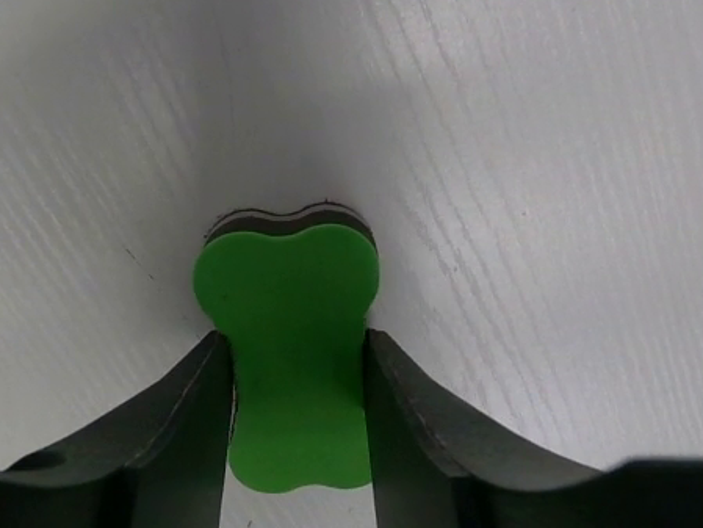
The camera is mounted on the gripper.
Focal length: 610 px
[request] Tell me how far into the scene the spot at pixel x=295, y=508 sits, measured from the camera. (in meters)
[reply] 0.178 m.
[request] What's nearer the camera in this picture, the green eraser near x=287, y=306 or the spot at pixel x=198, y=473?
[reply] The spot at pixel x=198, y=473.
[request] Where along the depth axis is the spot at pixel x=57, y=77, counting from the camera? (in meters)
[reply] 0.125 m.
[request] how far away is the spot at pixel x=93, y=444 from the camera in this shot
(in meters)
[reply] 0.078 m.
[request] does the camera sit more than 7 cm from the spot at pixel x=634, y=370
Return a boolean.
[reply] True
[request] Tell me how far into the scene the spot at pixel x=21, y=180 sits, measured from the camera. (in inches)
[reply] 5.2 in.
